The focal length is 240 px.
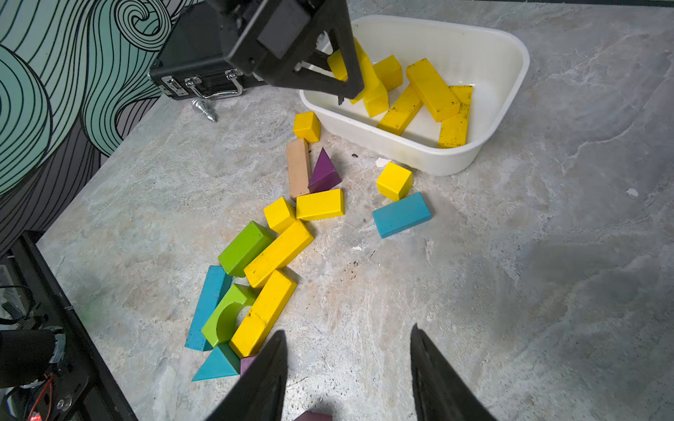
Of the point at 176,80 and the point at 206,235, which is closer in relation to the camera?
the point at 206,235

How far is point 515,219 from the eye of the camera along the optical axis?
252 millimetres

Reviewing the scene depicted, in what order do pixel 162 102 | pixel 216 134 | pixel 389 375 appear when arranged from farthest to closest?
pixel 162 102, pixel 216 134, pixel 389 375

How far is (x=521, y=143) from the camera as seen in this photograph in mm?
281

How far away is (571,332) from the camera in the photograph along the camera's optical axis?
20.7cm

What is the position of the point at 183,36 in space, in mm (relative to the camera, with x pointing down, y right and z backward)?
(-325, -324, -480)

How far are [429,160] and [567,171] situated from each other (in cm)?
15.3

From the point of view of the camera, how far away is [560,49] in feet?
1.035

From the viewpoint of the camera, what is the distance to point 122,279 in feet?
1.179

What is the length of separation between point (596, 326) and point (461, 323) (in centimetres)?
10.8

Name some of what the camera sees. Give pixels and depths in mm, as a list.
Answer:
- counter (547, 255): 232 mm
- lime-green arch (225, 320): 273 mm
- loose yellow bar (264, 313): 266 mm

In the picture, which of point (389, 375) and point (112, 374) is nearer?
point (389, 375)

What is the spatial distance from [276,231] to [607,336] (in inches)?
13.08

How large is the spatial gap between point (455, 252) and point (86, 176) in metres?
0.752

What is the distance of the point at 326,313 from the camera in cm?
26.4

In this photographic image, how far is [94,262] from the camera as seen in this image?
1.274 feet

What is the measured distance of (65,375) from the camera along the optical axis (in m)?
0.307

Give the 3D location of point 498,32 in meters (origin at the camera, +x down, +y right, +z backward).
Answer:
(-0.183, 0.173, -0.263)
